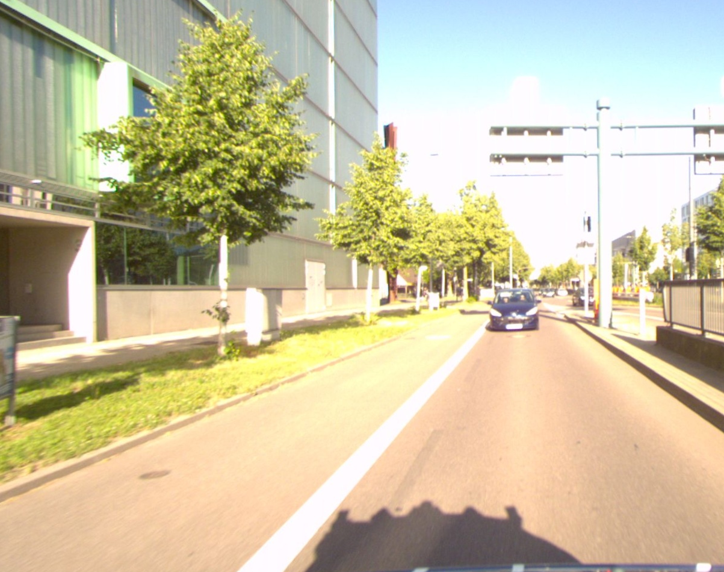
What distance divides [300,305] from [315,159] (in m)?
17.5

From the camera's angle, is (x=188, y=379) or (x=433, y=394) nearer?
(x=433, y=394)

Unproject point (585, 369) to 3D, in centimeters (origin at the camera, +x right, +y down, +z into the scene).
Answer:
(426, 161, 977)

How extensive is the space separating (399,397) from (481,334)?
10.7 meters

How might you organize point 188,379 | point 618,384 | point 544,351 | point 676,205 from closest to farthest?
1. point 618,384
2. point 188,379
3. point 544,351
4. point 676,205

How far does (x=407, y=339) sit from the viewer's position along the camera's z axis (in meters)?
18.4

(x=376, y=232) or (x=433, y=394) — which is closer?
(x=433, y=394)

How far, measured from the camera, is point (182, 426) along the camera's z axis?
24.4 ft

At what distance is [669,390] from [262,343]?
33.8 ft

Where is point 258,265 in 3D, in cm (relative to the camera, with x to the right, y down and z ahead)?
(-377, -85, 2446)

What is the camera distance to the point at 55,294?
16154 mm

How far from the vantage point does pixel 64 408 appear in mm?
8856

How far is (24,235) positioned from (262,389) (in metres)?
9.77

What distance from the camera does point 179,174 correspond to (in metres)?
11.4

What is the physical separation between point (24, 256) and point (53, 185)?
2.24m

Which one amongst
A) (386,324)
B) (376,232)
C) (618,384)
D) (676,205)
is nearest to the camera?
(618,384)

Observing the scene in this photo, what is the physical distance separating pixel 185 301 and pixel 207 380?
988 centimetres

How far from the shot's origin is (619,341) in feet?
42.3

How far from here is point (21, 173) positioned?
567 inches

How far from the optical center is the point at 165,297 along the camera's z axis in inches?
739

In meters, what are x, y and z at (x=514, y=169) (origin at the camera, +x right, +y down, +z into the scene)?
(5.25, -3.99, 18.10)

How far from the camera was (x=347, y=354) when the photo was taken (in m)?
13.9

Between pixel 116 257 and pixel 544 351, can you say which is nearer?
pixel 544 351
